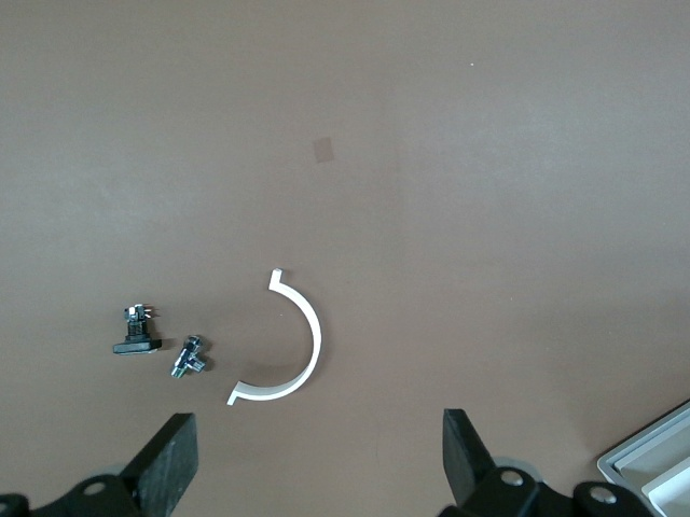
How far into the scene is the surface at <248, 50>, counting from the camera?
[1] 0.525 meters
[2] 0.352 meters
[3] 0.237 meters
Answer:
1
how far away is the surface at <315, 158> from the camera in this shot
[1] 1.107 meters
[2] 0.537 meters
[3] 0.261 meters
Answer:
2
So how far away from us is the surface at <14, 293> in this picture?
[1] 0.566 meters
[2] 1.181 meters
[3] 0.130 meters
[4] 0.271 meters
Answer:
1
